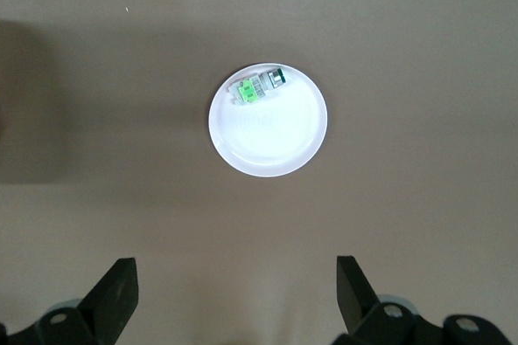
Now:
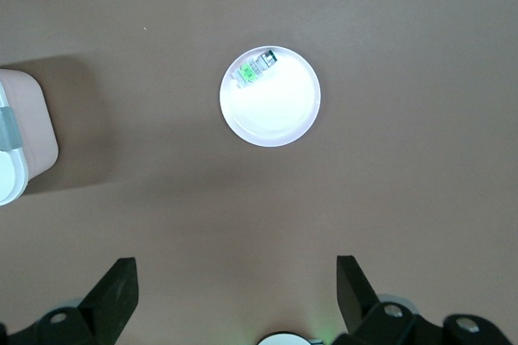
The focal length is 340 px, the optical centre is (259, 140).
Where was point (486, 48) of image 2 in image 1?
[511, 109]
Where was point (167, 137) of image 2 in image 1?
[137, 145]
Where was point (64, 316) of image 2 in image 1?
on the gripper
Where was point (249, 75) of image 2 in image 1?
[250, 95]
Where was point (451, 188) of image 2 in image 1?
[435, 241]
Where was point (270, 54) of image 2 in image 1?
[279, 74]
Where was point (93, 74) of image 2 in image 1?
[50, 54]
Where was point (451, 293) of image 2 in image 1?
hidden
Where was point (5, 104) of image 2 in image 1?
out of view
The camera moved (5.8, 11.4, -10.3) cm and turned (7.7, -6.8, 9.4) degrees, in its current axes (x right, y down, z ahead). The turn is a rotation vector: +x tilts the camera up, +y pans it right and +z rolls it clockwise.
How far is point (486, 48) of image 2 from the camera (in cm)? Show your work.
Match in image 1: (511, 109)
Lens distortion: small
Corrected for the turn = (511, 109) rotated by (-7.7, 6.8, -9.4) degrees = (570, 106)
Shift in x = 570 − 486 = 84 px
Pixels from centre = 570 − 259 = 311 px
Depth = (focal length × move right − pixels from centre × move ahead) / shift = (340 × 5.8 − 311 × (-10.3)) / 84 = (1972 − (-3203.3)) / 84 = 5175.3 / 84 = 61.6 cm
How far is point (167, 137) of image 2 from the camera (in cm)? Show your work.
Match in image 1: (137, 145)
Lens distortion: small
Corrected for the turn = (137, 145) rotated by (-7.7, 6.8, -9.4) degrees = (185, 206)
Shift in y = 206 − 137 = 69 px
Pixels from centre = 206 − 140 = 66 px
Depth = (focal length × move down − pixels from centre × move ahead) / shift = (340 × 11.4 − 66 × (-10.3)) / 69 = (3876 − (-679.8)) / 69 = 4555.8 / 69 = 66.0 cm
